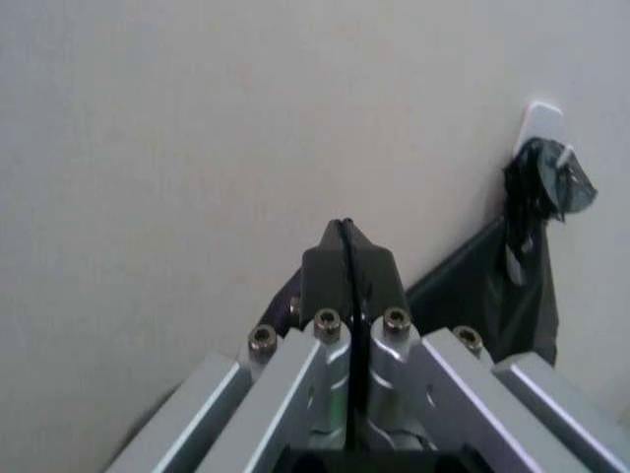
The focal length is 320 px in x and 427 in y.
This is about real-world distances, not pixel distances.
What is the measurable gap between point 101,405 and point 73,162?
0.533ft

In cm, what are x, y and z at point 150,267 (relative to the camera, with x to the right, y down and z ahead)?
(-13.3, 2.0, 26.1)

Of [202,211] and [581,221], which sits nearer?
[202,211]

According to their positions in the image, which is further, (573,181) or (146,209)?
(573,181)

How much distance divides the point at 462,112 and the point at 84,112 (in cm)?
32.2

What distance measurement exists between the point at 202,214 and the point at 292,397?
0.217m

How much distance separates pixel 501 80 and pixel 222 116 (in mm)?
274

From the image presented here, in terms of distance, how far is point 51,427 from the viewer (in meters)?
0.271

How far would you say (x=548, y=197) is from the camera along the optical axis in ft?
1.045

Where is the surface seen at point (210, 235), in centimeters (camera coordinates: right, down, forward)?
(-8.7, -0.1, 27.0)

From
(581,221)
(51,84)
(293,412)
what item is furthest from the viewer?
(581,221)

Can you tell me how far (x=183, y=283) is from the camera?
0.900 feet

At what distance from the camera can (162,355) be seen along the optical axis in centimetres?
28.6

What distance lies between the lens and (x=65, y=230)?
9.19 inches

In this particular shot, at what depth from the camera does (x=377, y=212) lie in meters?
0.319

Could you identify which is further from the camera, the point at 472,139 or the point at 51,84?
the point at 472,139

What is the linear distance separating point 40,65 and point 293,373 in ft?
0.781

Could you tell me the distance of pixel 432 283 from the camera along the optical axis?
350 mm

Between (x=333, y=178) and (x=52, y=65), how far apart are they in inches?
8.27

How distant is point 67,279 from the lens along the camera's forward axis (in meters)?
0.243

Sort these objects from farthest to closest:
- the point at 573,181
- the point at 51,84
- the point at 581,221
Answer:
the point at 581,221
the point at 573,181
the point at 51,84

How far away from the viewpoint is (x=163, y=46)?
0.221 metres

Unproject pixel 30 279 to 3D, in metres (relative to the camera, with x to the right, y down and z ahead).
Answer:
(-0.209, 0.024, 0.234)
